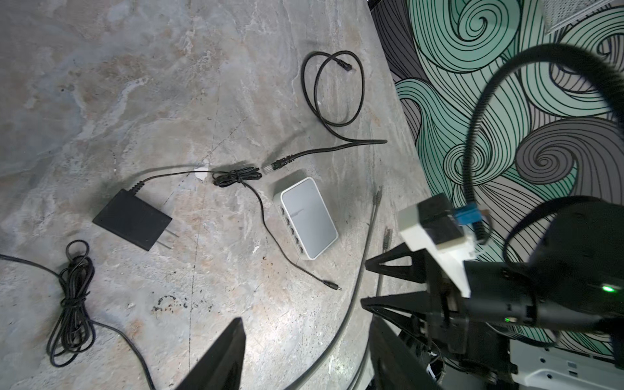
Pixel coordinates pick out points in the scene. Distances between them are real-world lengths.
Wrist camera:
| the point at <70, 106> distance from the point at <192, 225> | 0.15 metres |
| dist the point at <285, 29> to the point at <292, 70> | 0.07 metres |
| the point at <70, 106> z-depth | 0.21 metres |
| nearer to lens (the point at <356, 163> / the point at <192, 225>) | The point at <192, 225> |
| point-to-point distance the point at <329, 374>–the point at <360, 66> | 0.57 metres |
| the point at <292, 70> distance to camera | 0.38 metres |
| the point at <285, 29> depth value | 0.39 metres |
